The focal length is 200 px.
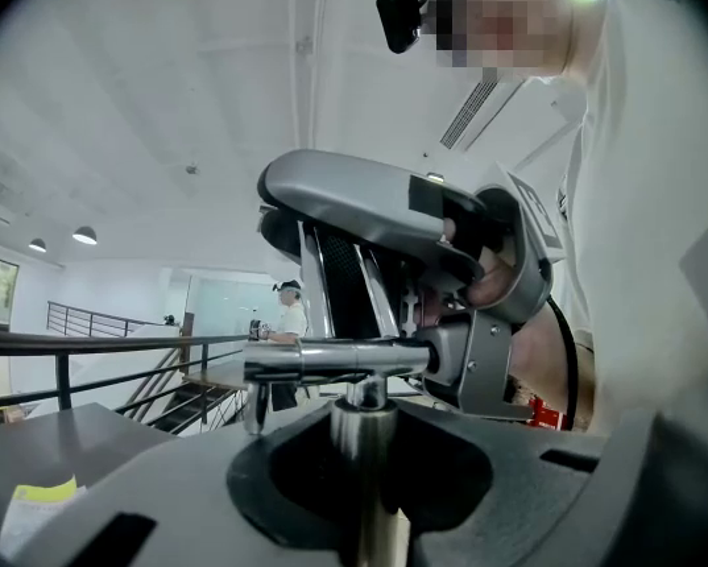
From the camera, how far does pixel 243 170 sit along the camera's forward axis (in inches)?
117.01

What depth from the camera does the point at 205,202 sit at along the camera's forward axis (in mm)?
3595

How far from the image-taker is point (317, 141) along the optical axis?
239.8 cm

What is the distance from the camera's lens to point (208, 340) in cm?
174.9

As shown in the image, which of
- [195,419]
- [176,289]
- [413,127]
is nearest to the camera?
[195,419]

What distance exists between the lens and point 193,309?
4.702 m

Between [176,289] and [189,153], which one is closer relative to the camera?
[189,153]

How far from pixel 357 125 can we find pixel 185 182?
3425 millimetres

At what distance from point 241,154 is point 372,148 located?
2007mm

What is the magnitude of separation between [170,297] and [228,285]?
1.964m

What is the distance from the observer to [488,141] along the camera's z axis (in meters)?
1.479

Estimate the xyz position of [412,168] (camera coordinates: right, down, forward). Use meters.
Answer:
(0.852, -1.720, 2.723)

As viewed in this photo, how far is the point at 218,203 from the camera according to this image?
144.45 inches

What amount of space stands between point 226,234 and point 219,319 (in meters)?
2.702

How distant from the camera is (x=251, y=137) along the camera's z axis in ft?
7.787

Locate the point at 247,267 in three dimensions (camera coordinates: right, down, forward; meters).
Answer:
(-2.101, -0.354, 3.664)

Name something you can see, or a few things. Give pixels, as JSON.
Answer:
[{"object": "chrome crossbar", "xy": [335, 360]}]

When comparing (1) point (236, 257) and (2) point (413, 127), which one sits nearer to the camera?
(2) point (413, 127)
